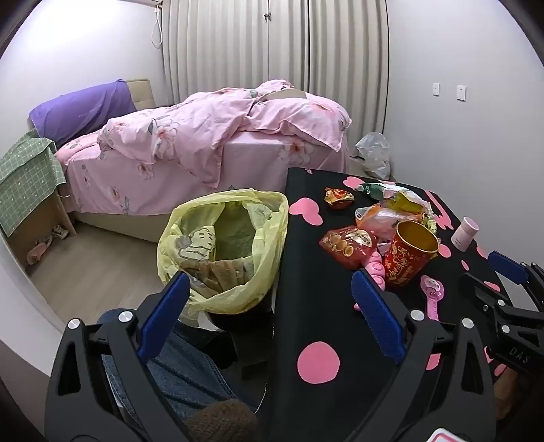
Quick check: how far is the point at (x=163, y=194) from the point at (x=140, y=113)? In centimeters, please.
=> 39.5 cm
Estimate the camera's range to the point at (x=277, y=371). In centimeters, please.
=> 16.6 cm
Say how far the point at (x=324, y=235) is from the point at (x=277, y=371). In centimeters, please.
=> 22.3 cm
Distance from camera to the point at (x=140, y=113): does it exceed 110 cm? Write 1 for yes and 0 for no.
=> 0
Is it the case that the point at (x=163, y=194) lies farther from the camera than the point at (x=324, y=235)? Write 1 for yes and 0 for no.
=> 1
between the point at (x=281, y=349) and the point at (x=289, y=168) which is further from camera
=> the point at (x=289, y=168)
Camera distance of the point at (x=112, y=191)? In centimeters, please.
=> 86.2 cm
How far is the point at (x=281, y=349) away from the point at (x=289, y=168)? In centimeters, please.
=> 48.7 cm
